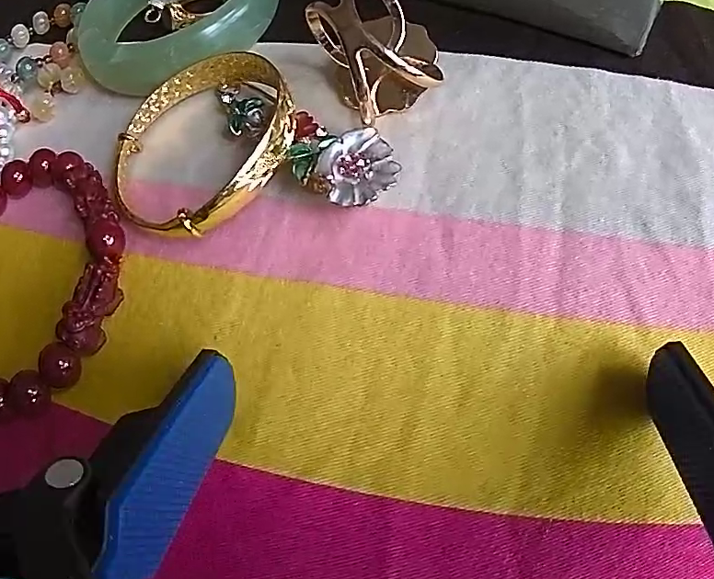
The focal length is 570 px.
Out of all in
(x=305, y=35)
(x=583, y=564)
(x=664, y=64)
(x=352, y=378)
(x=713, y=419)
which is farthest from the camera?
(x=305, y=35)

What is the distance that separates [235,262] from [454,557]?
0.284 feet

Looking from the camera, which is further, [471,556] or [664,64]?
[664,64]

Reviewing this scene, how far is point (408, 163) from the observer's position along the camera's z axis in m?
0.15

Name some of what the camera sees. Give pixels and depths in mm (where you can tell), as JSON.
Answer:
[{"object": "jade bangle", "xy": [108, 40]}, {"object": "gold openwork cuff", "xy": [374, 51], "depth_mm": 127}, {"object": "flower brooch", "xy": [361, 164], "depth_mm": 133}, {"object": "gold bangle", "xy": [272, 141]}]

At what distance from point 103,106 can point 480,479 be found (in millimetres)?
166

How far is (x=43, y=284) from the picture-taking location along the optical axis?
148mm

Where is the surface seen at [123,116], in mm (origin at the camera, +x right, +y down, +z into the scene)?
(-80, -55, 173)

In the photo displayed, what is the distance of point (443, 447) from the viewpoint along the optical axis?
0.379ft

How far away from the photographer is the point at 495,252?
133 mm

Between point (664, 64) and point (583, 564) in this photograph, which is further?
point (664, 64)

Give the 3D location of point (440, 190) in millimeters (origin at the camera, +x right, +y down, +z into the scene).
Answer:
(21, -25, 142)

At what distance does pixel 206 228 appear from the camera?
137 mm

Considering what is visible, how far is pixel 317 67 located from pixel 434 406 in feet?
0.36

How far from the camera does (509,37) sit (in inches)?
6.49

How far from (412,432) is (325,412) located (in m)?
0.02

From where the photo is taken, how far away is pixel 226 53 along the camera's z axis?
0.522 feet

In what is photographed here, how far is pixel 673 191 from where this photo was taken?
0.434 ft
